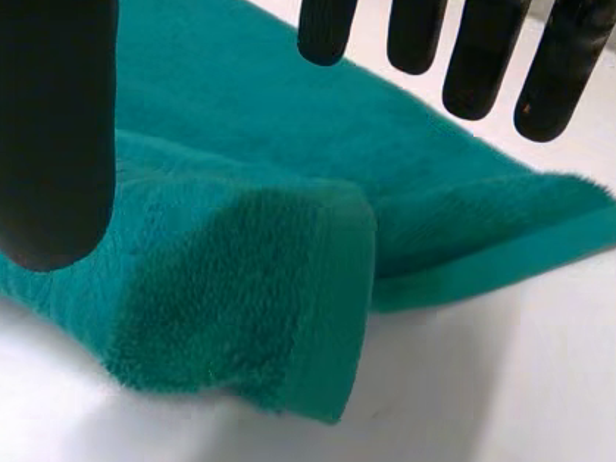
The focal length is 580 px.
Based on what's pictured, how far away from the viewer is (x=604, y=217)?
343 mm

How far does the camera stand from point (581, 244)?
13.11 inches

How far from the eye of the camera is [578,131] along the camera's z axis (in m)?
0.447

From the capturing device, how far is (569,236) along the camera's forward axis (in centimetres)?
33.2
